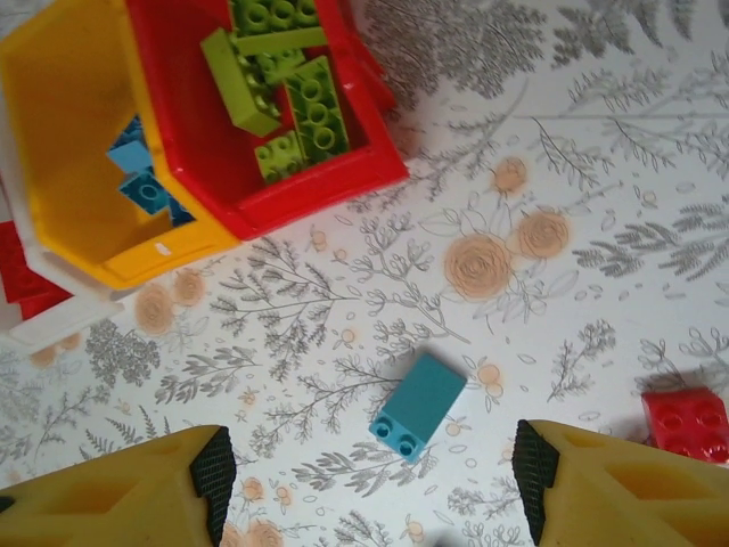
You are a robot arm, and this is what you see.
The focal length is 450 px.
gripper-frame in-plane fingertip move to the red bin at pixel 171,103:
left by 11.3 centimetres, up by 5.3 centimetres
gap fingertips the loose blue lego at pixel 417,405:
17.0 centimetres
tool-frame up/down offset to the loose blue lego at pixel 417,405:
down by 10.5 centimetres
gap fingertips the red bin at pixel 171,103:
23.8 centimetres
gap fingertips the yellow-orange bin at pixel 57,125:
34.2 centimetres
